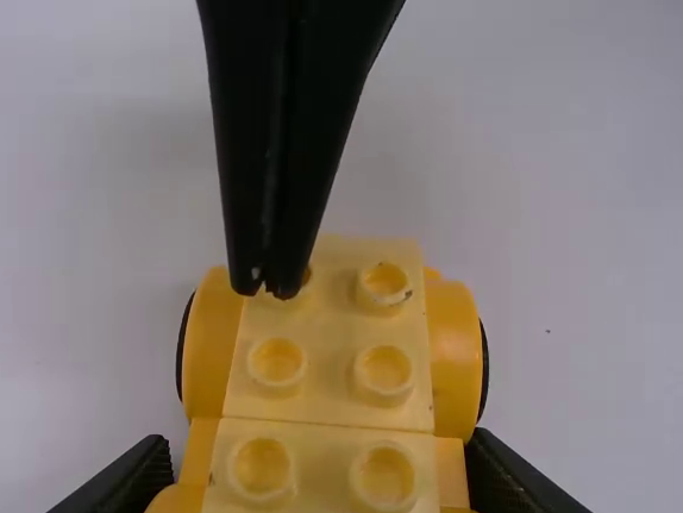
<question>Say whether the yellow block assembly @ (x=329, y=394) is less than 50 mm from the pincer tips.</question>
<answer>yes</answer>
